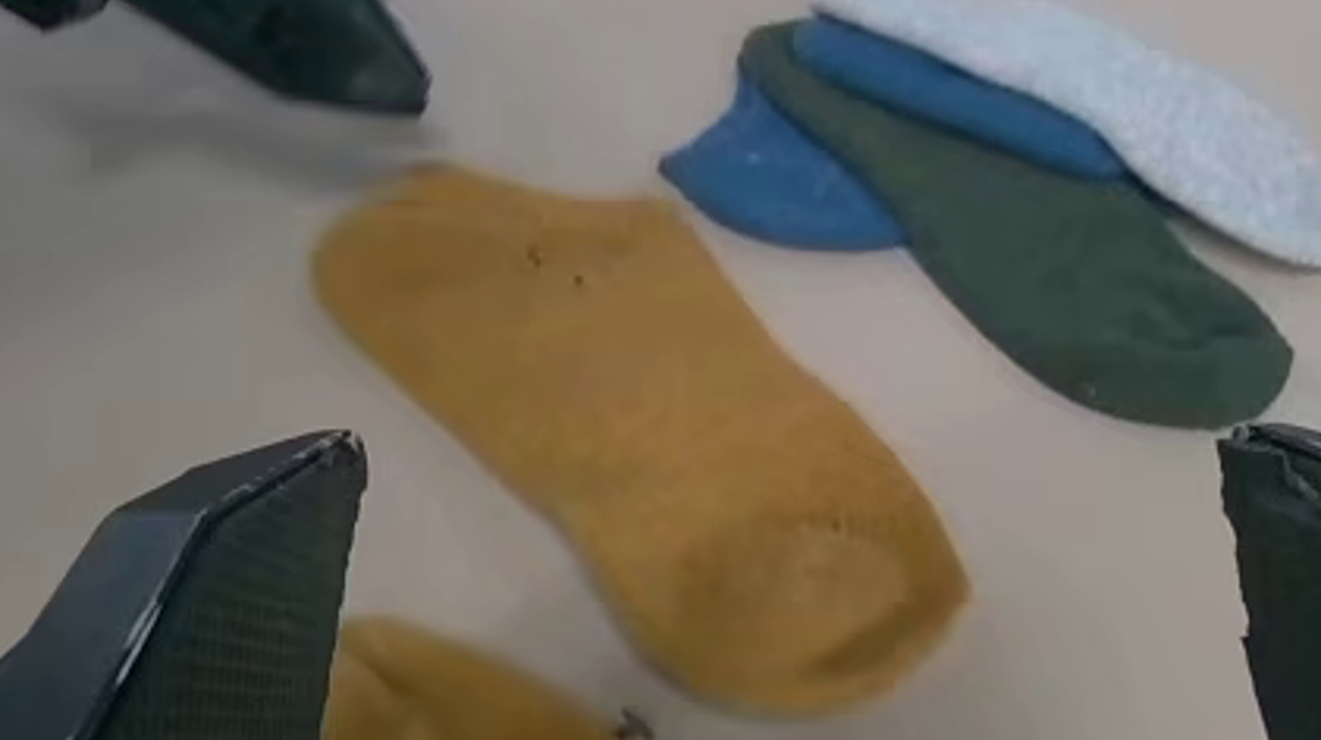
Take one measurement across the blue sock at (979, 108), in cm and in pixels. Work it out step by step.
Actual size ≈ 10.1 cm
Edge pixels: (794, 37), (1122, 164)
Size in the image = √((1122 - 794)² + (164 - 37)²) = 352 px
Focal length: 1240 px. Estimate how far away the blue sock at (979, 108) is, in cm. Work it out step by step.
Distance from the camera = focal length · actual size / size in the image = 1240 · 10.1 / 352 = 35.6 cm
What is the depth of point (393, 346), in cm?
27.2
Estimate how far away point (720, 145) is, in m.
0.345
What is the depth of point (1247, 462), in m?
0.095
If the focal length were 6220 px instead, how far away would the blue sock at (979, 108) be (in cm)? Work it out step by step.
Distance from the camera = focal length · actual size / size in the image = 6220 · 10.1 / 352 = 178.5 cm
